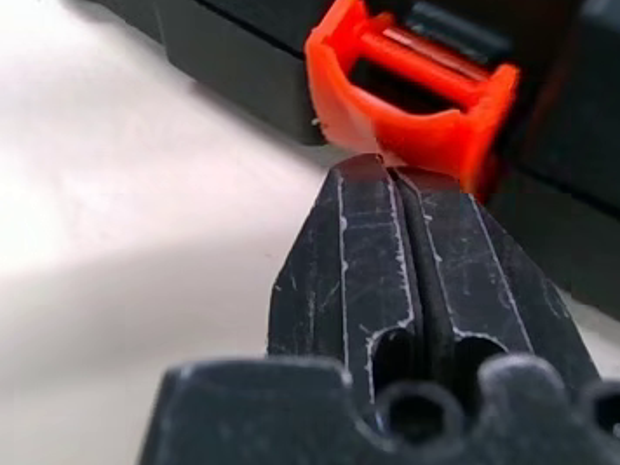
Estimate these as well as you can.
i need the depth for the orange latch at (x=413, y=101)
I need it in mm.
100 millimetres
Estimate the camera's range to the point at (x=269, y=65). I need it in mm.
123 millimetres
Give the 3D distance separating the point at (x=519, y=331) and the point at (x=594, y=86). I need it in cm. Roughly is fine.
4 centimetres
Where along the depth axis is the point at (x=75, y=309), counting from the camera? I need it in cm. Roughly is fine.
12 centimetres
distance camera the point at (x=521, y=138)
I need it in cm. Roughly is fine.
10 centimetres
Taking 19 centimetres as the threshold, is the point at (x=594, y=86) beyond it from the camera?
No
